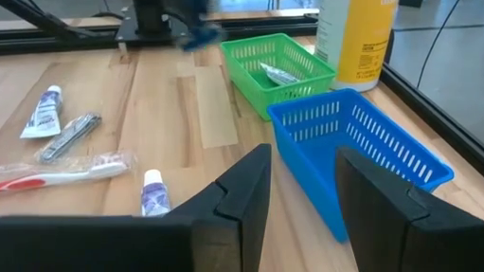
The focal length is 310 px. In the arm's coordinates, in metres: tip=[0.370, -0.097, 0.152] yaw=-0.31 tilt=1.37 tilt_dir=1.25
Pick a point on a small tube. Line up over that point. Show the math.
Small tube: at (43, 126)
Spot straight below the gripper: below the image
Gap right in the image ≈ -0.276 m
Gap up in the image ≈ 0.200 m
Image right, in the arm's axes = (cos(yaw), sin(yaw)) = (cos(-0.31), sin(-0.31)) = (0.952, -0.305)
Image up, in the arm's axes = (-sin(yaw), cos(yaw)) = (0.305, 0.952)
Move = gap right × image right + gap up × image up = -0.276 × (0.952, -0.305) + 0.200 × (0.305, 0.952) = (-0.202, 0.275) m
Goal = tip + move = (0.370, -0.097) + (-0.202, 0.275) = (0.168, 0.178) m
Distance to move = √((-0.202)² + 0.275²) = 0.341 m
Lined up already (within 0.02 m)? 0.341 ≥ 0.02, so no
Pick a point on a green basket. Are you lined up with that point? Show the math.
Green basket: at (273, 49)
Spot straight below the gripper: below the image
Gap right in the image ≈ -0.015 m
Gap up in the image ≈ 0.392 m
Image right, in the arm's axes = (cos(yaw), sin(yaw)) = (cos(-0.31), sin(-0.31)) = (0.952, -0.305)
Image up, in the arm's axes = (-sin(yaw), cos(yaw)) = (0.305, 0.952)
Move = gap right × image right + gap up × image up = -0.015 × (0.952, -0.305) + 0.392 × (0.305, 0.952) = (0.105, 0.378) m
Goal = tip + move = (0.370, -0.097) + (0.105, 0.378) = (0.475, 0.281) m
Distance to move = √(0.105² + 0.378²) = 0.392 m
Lined up (within 0.02 m)? 0.392 ≥ 0.02, so no
